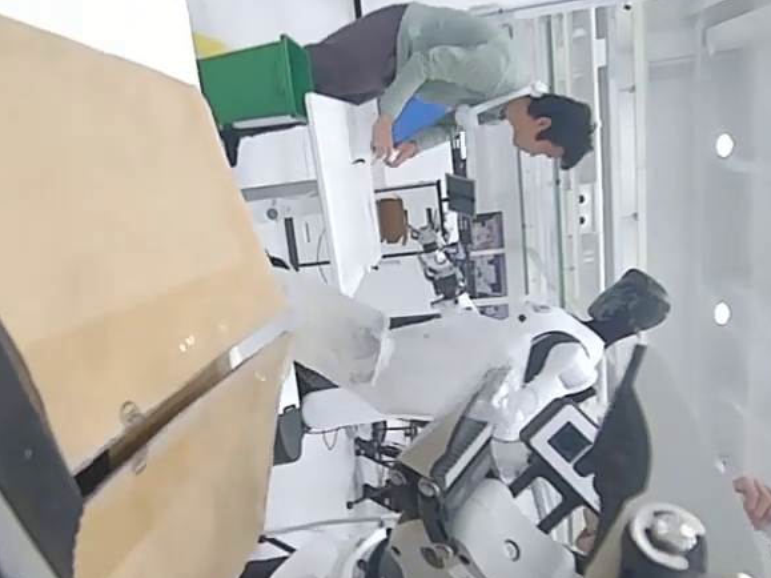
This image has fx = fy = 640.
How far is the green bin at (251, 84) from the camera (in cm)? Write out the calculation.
Real span: about 21.9 cm
Edges: (248, 49), (267, 118)
Span in the image = sqrt((267 - 248)^2 + (118 - 49)^2) = 72 px
Distance = focal length * real span / span in the image = 640 * 21.9 / 72 = 194.7 cm
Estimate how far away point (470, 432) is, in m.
0.242
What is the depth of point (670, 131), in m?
5.533
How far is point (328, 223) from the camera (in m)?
1.743
